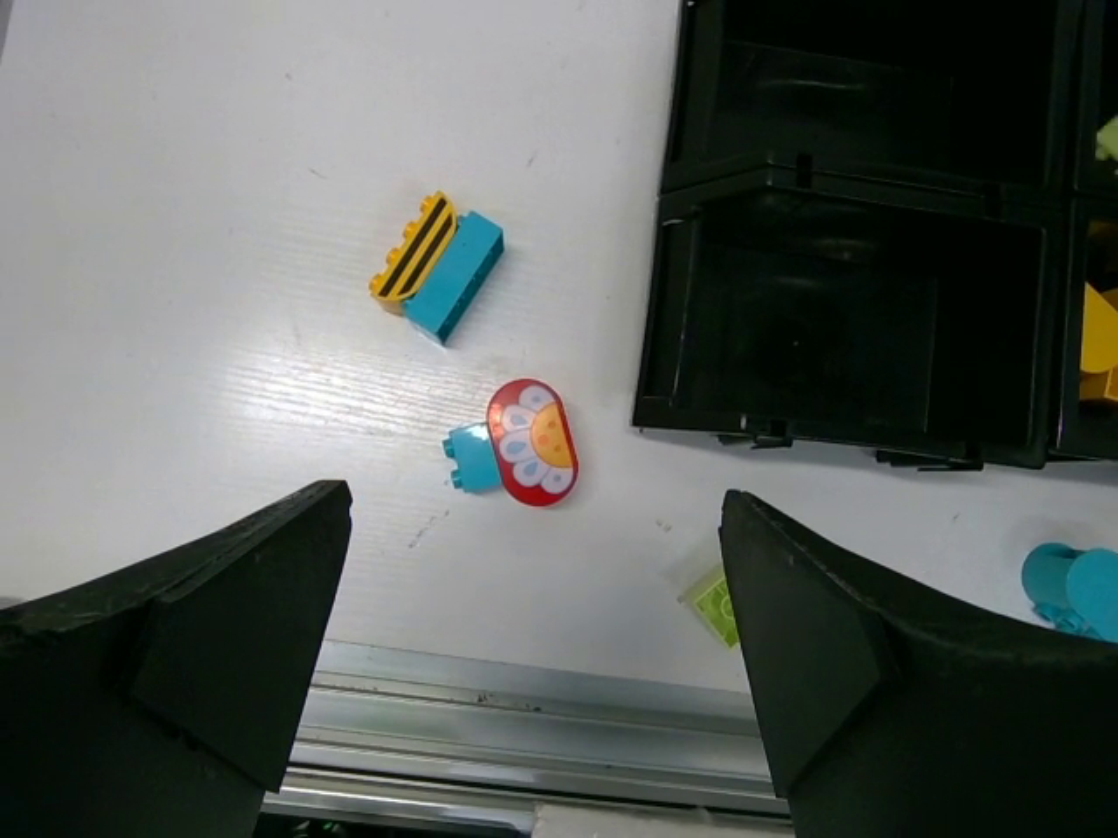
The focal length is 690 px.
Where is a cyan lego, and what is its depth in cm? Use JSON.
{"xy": [476, 248], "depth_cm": 34.2}
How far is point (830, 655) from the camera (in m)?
0.09
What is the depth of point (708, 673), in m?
0.36
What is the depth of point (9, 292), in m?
0.36
